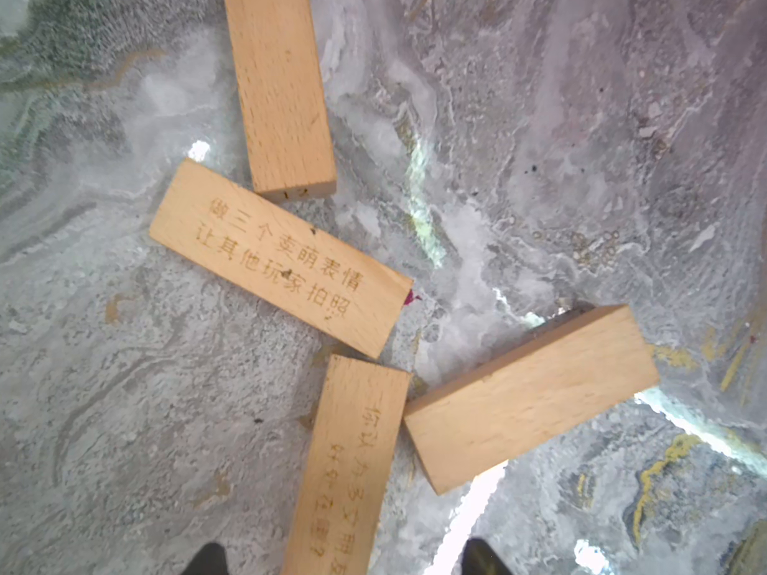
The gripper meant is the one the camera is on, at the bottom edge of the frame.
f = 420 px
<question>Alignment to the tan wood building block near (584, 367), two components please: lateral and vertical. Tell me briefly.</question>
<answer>I'd say 2.8in to the right and 0.8in up.</answer>
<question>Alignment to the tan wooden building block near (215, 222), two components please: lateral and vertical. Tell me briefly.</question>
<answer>I'd say 1.5in to the left and 2.3in up.</answer>
